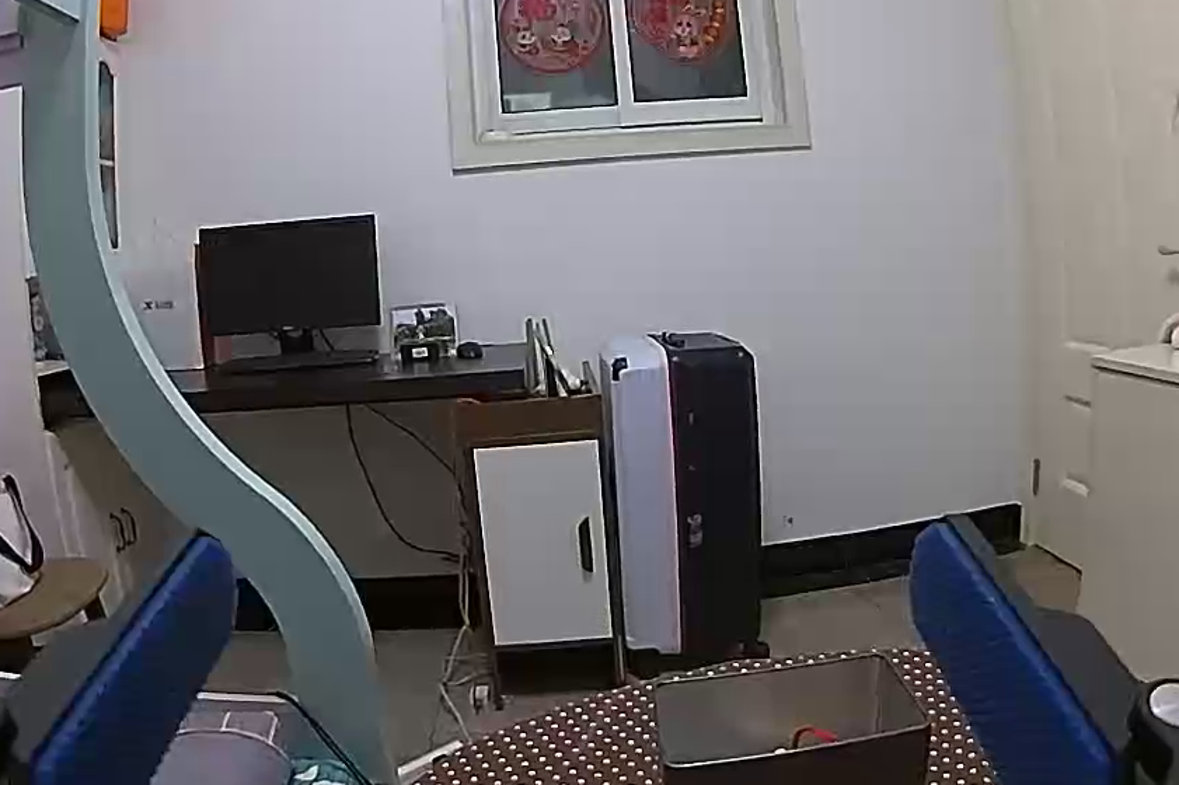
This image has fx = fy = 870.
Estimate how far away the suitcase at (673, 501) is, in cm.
195.7
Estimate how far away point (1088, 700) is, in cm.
7.4
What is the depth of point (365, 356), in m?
2.172
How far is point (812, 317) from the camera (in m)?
2.393
